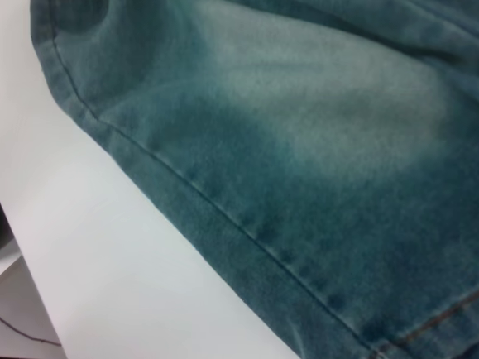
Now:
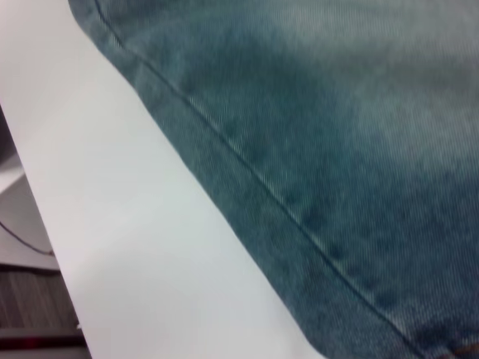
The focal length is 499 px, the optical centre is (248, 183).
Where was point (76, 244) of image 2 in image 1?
[67, 295]
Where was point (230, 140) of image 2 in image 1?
[192, 181]
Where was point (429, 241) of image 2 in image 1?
[360, 236]
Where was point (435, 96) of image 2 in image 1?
[348, 122]
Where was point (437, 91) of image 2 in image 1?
[349, 119]
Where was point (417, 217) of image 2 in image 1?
[348, 218]
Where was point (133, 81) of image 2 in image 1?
[107, 146]
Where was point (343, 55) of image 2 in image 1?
[275, 101]
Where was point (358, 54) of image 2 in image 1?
[286, 99]
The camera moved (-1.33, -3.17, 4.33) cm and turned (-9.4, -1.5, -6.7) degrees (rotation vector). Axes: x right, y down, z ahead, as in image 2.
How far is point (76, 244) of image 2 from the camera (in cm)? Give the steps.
Same point in image 1: (67, 295)
Lens distortion: small
Without the rotation = (67, 295) rotated by (9.4, 1.5, 6.7) degrees = (78, 191)
Disparity in y = 191 − 244 = -53 px
Pixels from centre = 191 − 183 = 8 px
Depth = (focal length × move down − pixels from centre × move ahead) / disparity = (499 × (-3.17) − 8 × 4.33) / (-53) = (-1581.83 − 34.64) / (-53) = -1616.47 / (-53) = 30.5 cm
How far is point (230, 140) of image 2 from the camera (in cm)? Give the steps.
Same point in image 1: (192, 181)
Lens distortion: small
Without the rotation = (192, 181) rotated by (9.4, 1.5, 6.7) degrees = (210, 93)
Disparity in y = 93 − 140 = -47 px
Pixels from centre = 93 − 183 = -90 px
Depth = (focal length × move down − pixels from centre × move ahead) / disparity = (499 × (-3.17) − (-90) × 4.33) / (-47) = (-1581.83 − (-389.7)) / (-47) = -1192.13 / (-47) = 25.4 cm
